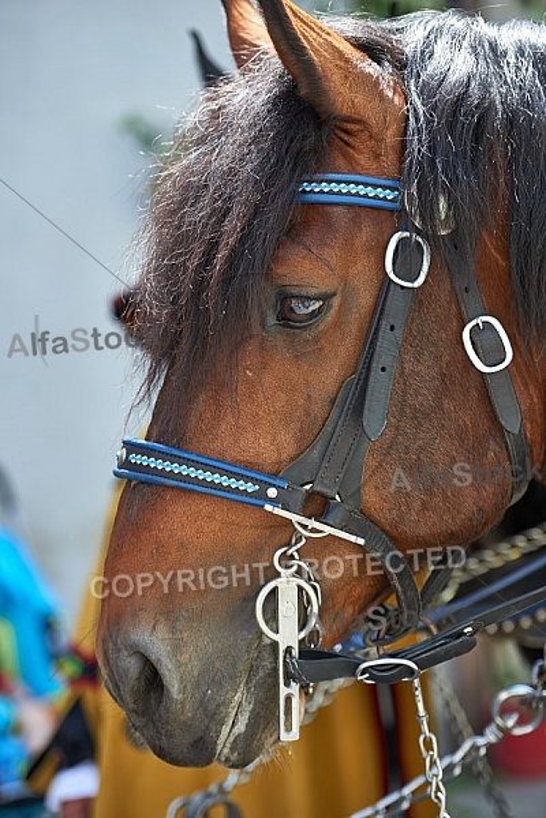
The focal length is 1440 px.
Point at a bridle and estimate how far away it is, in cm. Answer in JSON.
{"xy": [355, 411], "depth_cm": 130.4}
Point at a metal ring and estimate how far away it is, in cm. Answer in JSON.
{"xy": [310, 614], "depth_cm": 131.2}
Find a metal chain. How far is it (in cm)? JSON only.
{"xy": [468, 734], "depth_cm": 178.0}
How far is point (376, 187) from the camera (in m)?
1.34
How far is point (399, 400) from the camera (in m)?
1.33
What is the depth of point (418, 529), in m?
1.35
